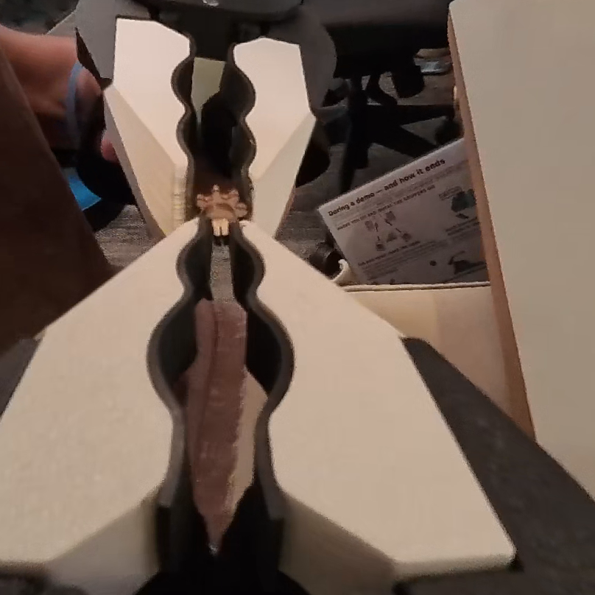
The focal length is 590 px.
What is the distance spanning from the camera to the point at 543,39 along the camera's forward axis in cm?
54.2

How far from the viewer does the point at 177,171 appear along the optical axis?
15.7cm

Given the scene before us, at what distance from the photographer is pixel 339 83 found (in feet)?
5.935

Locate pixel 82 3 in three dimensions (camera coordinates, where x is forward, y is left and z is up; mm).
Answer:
(197, 77, 103)

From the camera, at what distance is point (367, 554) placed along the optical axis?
6.6 cm

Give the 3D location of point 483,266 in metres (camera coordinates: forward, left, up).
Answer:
(0.778, -0.222, 0.040)

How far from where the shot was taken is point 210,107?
21.9 cm

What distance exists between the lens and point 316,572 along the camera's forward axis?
72 mm

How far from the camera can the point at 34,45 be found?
0.285m

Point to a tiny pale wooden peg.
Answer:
[222, 230]

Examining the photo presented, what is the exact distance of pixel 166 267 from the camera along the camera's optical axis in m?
0.111
